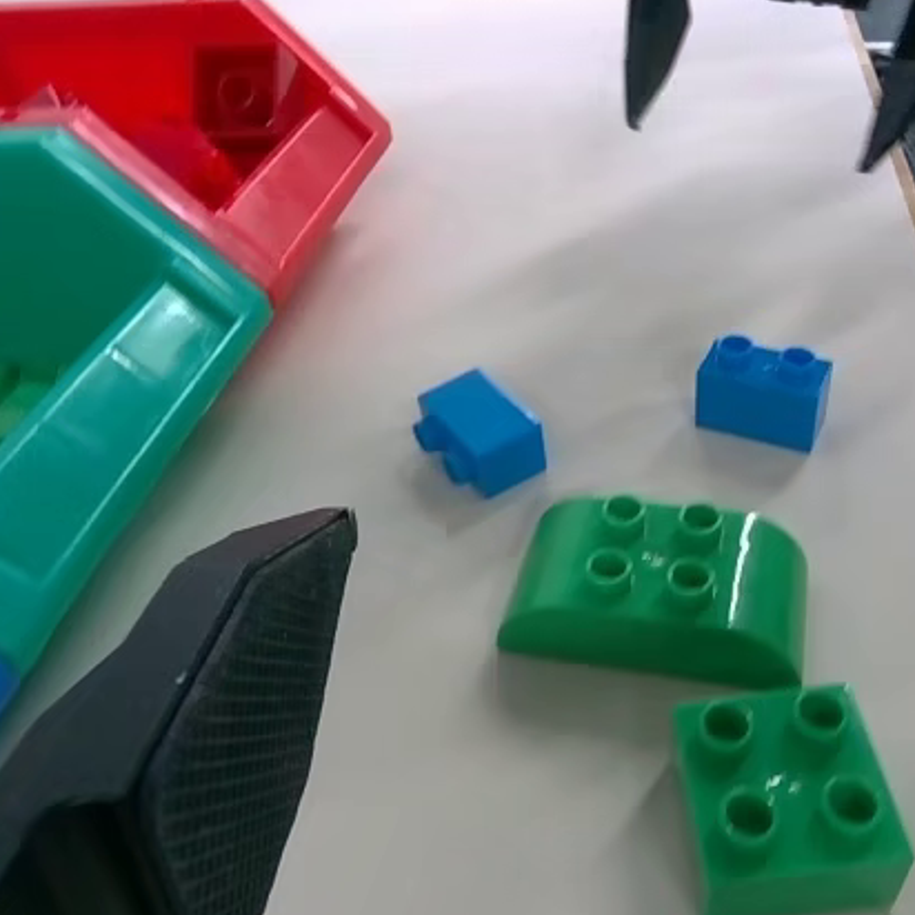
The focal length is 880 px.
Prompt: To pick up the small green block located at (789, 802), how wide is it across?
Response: From the image, the width of the small green block located at (789, 802) is estimated at 3.3 centimeters.

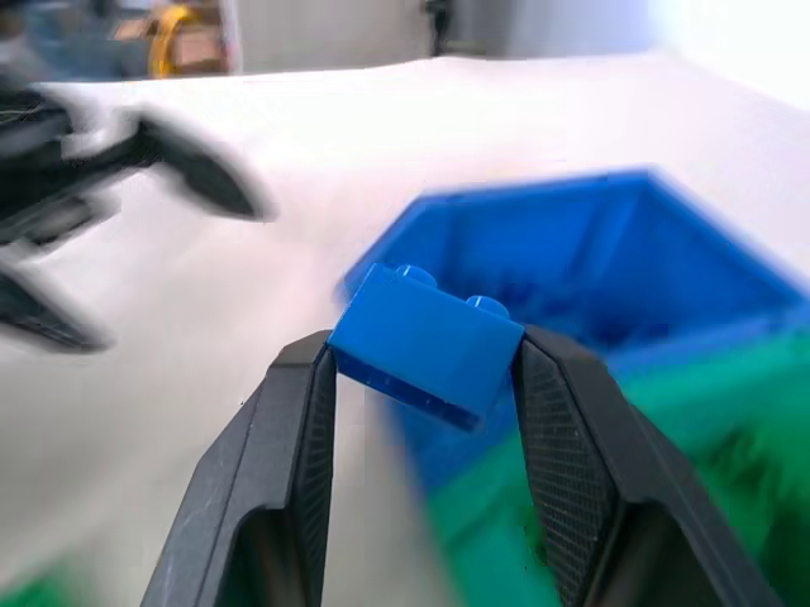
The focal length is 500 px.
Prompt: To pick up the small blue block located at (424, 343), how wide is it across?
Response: From the image, the width of the small blue block located at (424, 343) is estimated at 2.3 centimeters.

